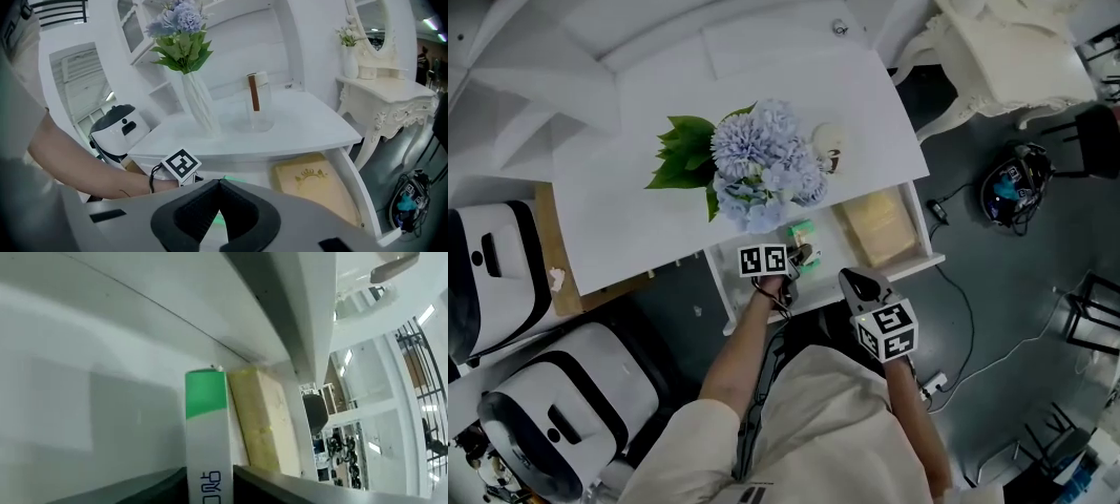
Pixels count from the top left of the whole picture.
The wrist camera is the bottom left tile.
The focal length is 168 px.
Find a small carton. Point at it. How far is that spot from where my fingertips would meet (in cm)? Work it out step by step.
Where the fingertips would meet: pixel (216, 464), depth ≈ 11.0 cm
Small carton: pixel (209, 451), depth ≈ 8.2 cm
Ahead = object depth - fingertip depth = 8.2 - 11.0 = -2.8 cm
Right of the fingertips ≈ -0.6 cm
Down from the fingertips ≈ -2.1 cm
Total distance = sqrt(ahead^2 + right^2 + down^2) = sqrt((-2.8)^2 + (-0.6)^2 + (-2.1)^2) = 3.6 cm
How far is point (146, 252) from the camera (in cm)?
9.3
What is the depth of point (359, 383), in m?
4.31
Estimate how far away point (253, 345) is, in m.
0.26
